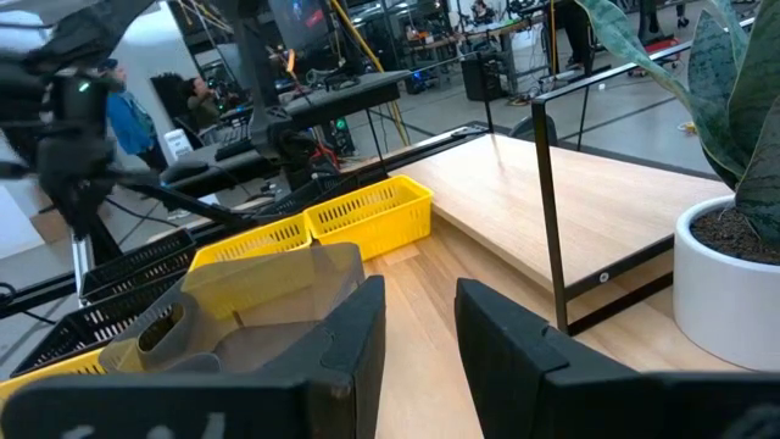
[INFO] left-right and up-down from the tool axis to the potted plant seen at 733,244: right by 18.9 centimetres; down by 3.6 centimetres
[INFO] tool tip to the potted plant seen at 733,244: 22.3 centimetres
